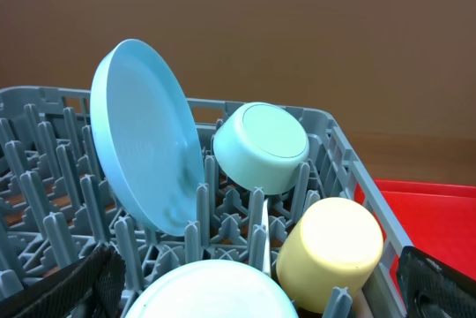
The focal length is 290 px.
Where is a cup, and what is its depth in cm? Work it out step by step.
Location: (332, 252)
Edges: (291, 230), (366, 281)
Span in pixels = √((366 - 291)² + (281 - 230)²) = 91 px
True span ≈ 5.8 cm
Depth = focal length · true span / span in pixels = 290 · 5.8 / 91 = 18.5 cm
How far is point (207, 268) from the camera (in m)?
0.17
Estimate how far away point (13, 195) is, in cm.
34.6
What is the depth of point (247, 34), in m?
0.53
